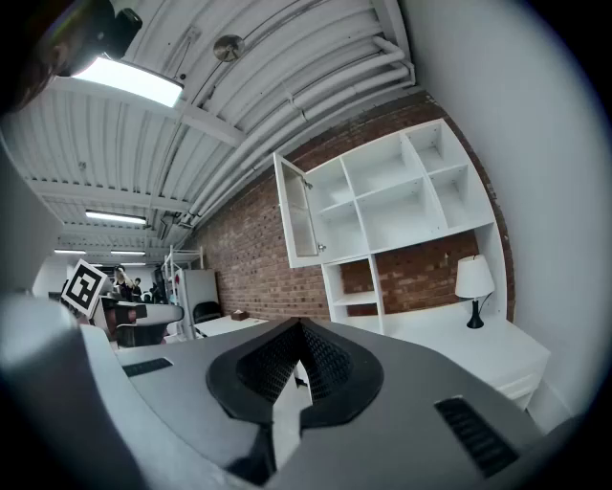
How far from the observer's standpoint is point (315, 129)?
1.261m

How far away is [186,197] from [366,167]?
3.049 m

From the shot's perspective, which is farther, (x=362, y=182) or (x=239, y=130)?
(x=239, y=130)

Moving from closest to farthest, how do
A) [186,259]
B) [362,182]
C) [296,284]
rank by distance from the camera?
[362,182] < [296,284] < [186,259]

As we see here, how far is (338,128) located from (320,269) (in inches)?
53.71

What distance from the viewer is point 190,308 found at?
1.642m

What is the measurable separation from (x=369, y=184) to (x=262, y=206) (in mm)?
1200

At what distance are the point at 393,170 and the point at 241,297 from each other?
213.3 centimetres

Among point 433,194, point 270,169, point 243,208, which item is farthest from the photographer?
point 243,208

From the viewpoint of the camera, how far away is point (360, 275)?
102.7 centimetres

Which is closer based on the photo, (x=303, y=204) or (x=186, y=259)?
(x=303, y=204)

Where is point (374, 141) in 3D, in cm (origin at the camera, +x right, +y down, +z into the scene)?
(42.2, -63.3, 71.7)

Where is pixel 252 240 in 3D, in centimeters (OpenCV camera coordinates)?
(-63.5, -5.6, 170.7)

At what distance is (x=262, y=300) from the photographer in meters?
1.569

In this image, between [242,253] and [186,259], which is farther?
[186,259]

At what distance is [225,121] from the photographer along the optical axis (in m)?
1.188

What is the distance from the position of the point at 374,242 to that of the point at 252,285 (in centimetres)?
142.4

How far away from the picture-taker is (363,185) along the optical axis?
3.192 feet

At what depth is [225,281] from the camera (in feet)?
6.699

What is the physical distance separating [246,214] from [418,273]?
6.331 feet

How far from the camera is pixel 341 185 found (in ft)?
3.470

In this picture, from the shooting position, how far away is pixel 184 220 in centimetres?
229.1

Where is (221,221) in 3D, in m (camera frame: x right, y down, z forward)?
(-1.393, -0.396, 2.202)
